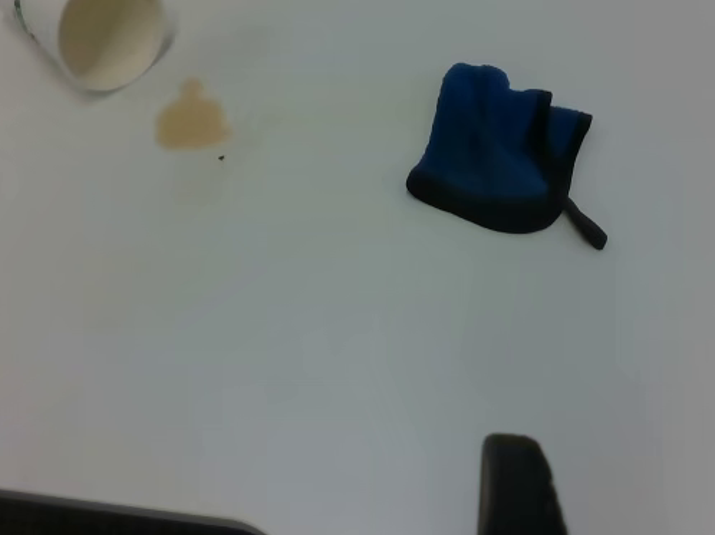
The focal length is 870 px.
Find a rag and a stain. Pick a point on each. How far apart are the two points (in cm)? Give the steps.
Rag: at (498, 149), depth ~ 57.7 cm
Stain: at (193, 122), depth ~ 62.0 cm
Gap in the image plane ~ 21.1 cm
Depth gap = 62.0 - 57.7 = 4.3 cm
Total distance = sqrt(gap in the image plane**2 + depth gap**2) = sqrt(21.1**2 + 4.3**2) = 21.5 cm
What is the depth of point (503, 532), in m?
0.10
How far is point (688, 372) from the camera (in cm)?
50.7
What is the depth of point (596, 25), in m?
0.66
